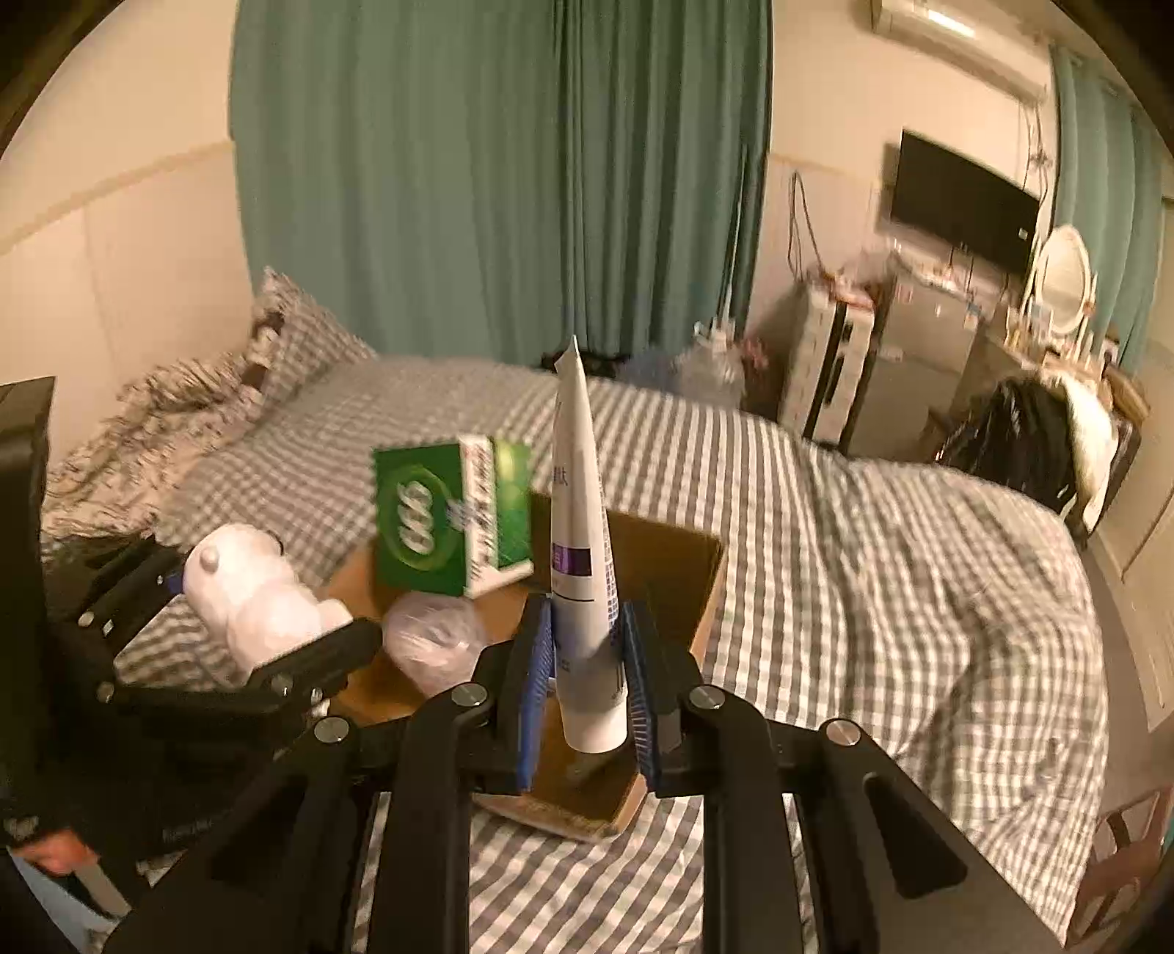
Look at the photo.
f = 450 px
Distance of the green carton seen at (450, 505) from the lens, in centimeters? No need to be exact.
Maybe 25 centimeters.
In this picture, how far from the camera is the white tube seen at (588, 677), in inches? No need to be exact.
Around 5 inches.
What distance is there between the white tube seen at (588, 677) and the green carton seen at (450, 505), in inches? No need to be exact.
approx 6 inches
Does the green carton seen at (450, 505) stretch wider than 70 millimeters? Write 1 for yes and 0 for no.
1
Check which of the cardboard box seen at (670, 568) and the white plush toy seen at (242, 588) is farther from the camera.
The more distant is the cardboard box.
